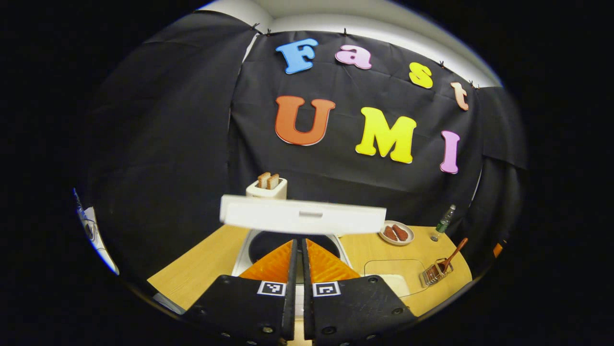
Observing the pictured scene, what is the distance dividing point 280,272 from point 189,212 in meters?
0.830

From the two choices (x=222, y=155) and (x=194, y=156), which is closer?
(x=194, y=156)

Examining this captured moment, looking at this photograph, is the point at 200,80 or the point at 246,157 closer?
the point at 200,80

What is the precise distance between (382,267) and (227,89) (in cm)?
114.6

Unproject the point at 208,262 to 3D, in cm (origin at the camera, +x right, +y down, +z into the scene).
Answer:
(-28.2, 28.4, 30.6)

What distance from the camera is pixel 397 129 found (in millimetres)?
705

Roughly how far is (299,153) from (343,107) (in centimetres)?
37.1

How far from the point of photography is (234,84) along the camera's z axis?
2.130 ft

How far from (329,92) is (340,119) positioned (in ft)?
0.623

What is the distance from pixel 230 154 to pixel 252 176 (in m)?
0.196

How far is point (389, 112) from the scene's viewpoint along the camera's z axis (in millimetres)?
695

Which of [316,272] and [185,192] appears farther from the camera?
[185,192]

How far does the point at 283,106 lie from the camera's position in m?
0.751

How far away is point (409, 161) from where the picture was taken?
729mm

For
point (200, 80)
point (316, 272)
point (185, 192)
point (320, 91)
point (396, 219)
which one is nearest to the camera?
point (316, 272)

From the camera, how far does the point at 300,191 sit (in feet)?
2.796

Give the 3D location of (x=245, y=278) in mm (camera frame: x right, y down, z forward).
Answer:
(-35, 68, 64)

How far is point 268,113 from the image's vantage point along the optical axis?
757 mm

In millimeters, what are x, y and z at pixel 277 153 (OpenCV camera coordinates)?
(-150, -138, 810)

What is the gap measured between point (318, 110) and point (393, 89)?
1.589 ft

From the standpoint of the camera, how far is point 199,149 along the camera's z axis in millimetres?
619

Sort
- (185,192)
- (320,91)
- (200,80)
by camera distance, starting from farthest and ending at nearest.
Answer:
(320,91) > (185,192) > (200,80)

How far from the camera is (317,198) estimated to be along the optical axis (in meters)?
0.850
